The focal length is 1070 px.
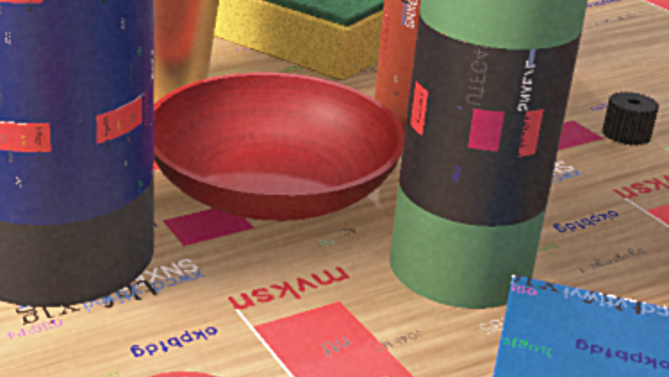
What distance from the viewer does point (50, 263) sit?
41.7 centimetres

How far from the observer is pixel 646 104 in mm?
587

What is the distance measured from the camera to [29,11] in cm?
36.2

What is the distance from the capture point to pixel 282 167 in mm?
533

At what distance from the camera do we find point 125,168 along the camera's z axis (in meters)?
0.416
